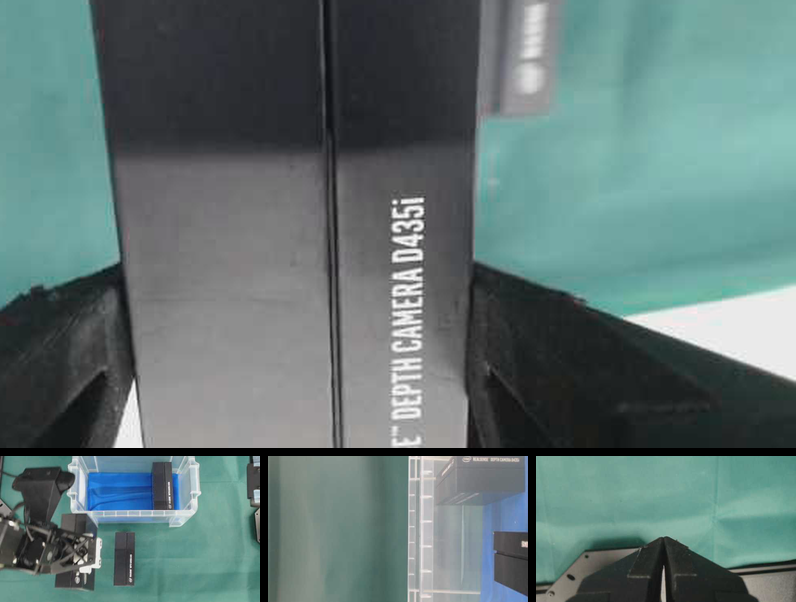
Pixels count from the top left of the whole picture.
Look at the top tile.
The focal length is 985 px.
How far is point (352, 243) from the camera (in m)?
0.15
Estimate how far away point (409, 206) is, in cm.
14.5
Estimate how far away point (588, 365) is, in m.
0.11
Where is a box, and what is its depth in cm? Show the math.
Position in the image: (274, 190)
Edges: (119, 231), (474, 231)
Apparent size = 474 - 119 = 355 px
Actual size ≈ 5.3 cm
Depth = focal length · actual size / apparent size = 985 · 5.3 / 355 = 14.7 cm
